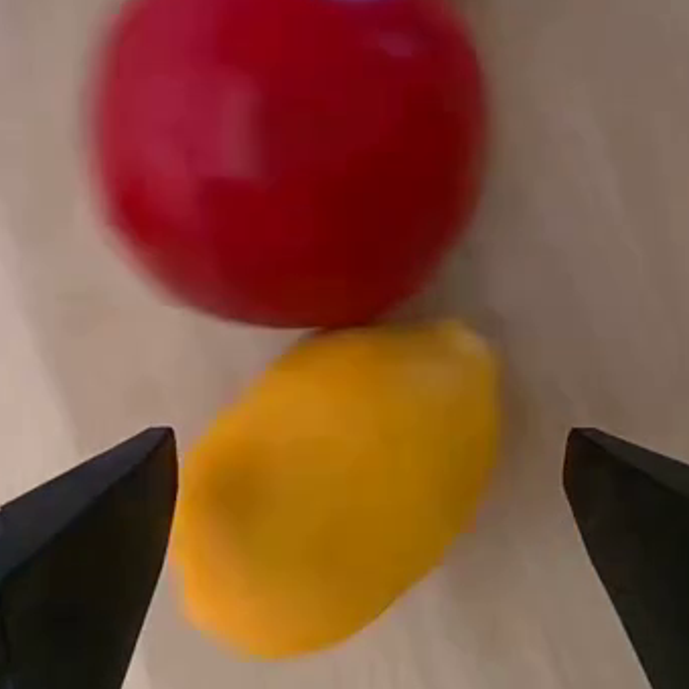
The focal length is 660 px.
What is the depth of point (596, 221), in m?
0.140
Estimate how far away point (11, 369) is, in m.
0.158
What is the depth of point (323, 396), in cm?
10.6
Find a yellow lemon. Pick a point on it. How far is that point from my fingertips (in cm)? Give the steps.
Where the fingertips would meet: at (380, 467), depth ≈ 11.0 cm
Yellow lemon: at (335, 489), depth ≈ 10.1 cm
Forward = object depth - fingertip depth = 10.1 - 11.0 = -0.9 cm
Right of the fingertips ≈ -0.8 cm
Down from the fingertips ≈ 0.2 cm
Distance = √(forward² + right² + down²) = √((-0.9)² + (-0.8)² + 0.2²) = 1.2 cm
